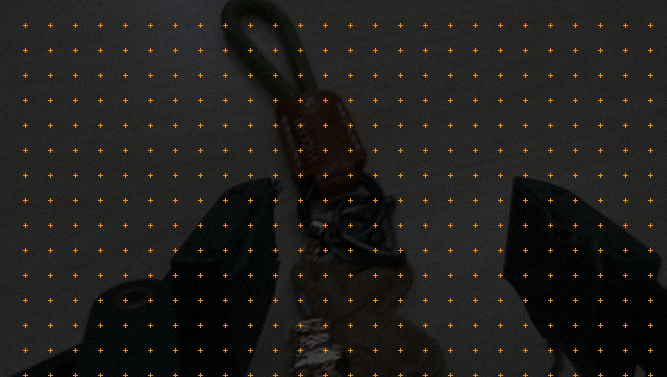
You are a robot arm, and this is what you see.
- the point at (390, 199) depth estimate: 14.4cm
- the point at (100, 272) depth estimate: 12.9cm
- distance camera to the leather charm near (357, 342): 11.8cm
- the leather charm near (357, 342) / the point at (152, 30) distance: 14.7cm
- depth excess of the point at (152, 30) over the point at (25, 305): 6.2cm
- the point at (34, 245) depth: 13.1cm
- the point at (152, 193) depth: 14.3cm
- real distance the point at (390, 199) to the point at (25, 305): 10.5cm
